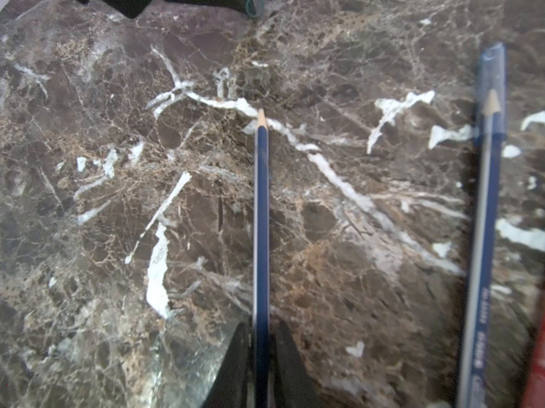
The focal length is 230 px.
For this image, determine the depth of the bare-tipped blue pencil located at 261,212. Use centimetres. Roughly 11.1cm.
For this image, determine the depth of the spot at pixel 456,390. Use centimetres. Roughly 8.5cm.
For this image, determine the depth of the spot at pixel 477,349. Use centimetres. Roughly 8.5cm.
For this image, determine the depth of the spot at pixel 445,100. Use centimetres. Roughly 11.7cm.
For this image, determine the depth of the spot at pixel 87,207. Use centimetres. Roughly 13.1cm.
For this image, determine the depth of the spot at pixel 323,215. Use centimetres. Roughly 10.9cm.
